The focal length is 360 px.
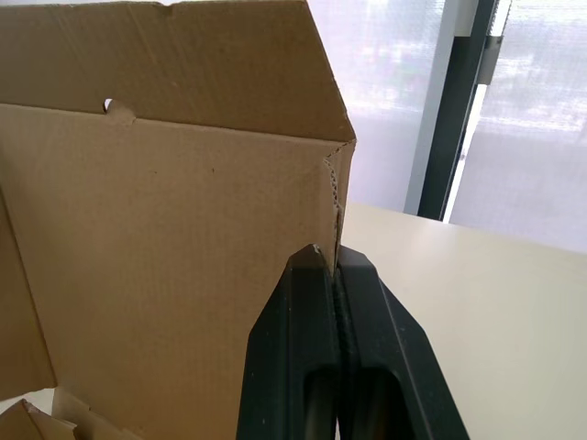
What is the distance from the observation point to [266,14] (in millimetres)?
73

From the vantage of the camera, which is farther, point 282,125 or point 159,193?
point 159,193

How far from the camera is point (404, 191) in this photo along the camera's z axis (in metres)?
0.717

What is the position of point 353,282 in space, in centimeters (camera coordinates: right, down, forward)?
(1.2, 1.2, 7.3)

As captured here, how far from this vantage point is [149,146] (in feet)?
0.402

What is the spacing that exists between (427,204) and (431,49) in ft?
0.915

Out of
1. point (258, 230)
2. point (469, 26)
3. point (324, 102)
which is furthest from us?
point (469, 26)

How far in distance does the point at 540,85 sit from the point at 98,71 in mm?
644

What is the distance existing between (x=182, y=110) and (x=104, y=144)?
4.3 centimetres

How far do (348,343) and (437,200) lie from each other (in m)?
0.680

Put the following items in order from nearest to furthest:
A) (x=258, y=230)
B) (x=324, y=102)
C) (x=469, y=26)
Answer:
(x=324, y=102) < (x=258, y=230) < (x=469, y=26)

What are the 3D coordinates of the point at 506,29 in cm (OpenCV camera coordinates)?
(32.3, -29.2, 53.2)

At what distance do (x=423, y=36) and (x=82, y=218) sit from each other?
23.57 inches

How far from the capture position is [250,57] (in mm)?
85

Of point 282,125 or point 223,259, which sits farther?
point 223,259

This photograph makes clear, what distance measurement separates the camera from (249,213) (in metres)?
0.114

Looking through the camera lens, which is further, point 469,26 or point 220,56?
point 469,26

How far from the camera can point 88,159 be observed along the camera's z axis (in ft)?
0.457

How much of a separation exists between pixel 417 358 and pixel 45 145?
0.164 metres

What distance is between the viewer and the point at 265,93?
0.301ft

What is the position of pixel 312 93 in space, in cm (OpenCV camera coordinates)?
(0.5, -3.1, 8.5)

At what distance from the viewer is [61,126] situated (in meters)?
0.140

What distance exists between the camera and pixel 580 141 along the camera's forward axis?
56.1 centimetres
